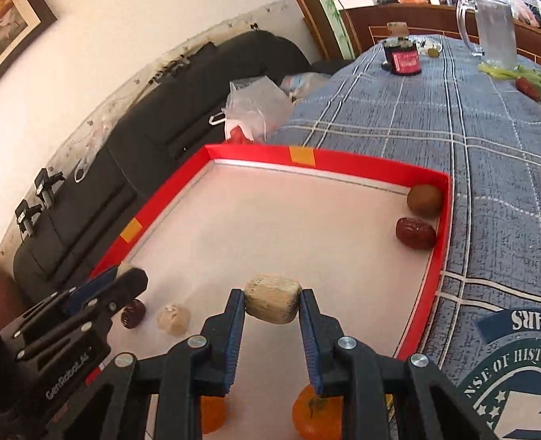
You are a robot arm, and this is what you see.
Input: Compare the spot at pixel 466,234 with the spot at pixel 73,238: which one is closer to the camera?
a) the spot at pixel 466,234
b) the spot at pixel 73,238
Output: a
Input: the camera and the spot at pixel 138,187 more than 200 centimetres apart?
a) Yes
b) No
Output: b
Input: In this picture, how far from the camera is the spot at pixel 248,334?
a) 14 centimetres
b) 9 centimetres
Output: a
Input: Depth of the spot at pixel 77,169 from the viewer?
a) 75 centimetres
b) 48 centimetres
Output: a
Input: Along the viewing direction, how far away is the spot at pixel 71,310?
a) 12 centimetres
b) 3 centimetres
c) 27 centimetres
d) 6 centimetres
Output: a
